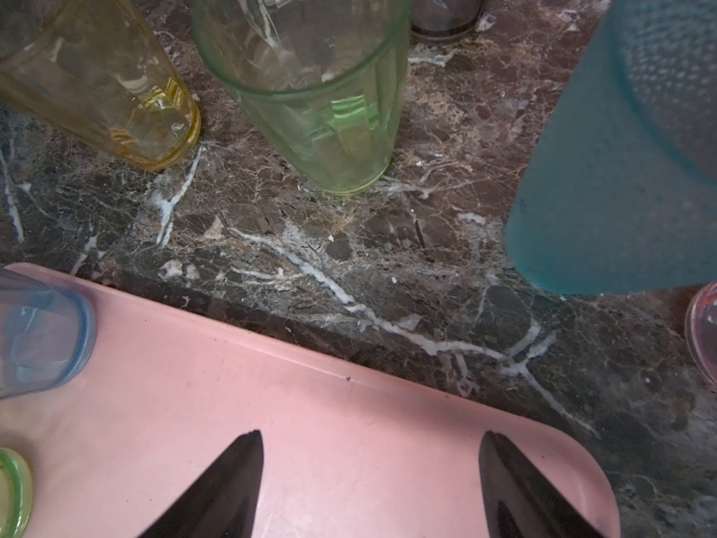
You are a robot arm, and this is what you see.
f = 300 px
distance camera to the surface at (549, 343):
15.6 cm
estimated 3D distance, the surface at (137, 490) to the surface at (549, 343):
23.9 cm
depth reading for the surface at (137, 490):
17.0 cm
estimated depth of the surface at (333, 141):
13.1 cm
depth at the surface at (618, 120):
6.4 cm
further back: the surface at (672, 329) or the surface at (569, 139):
The surface at (672, 329)
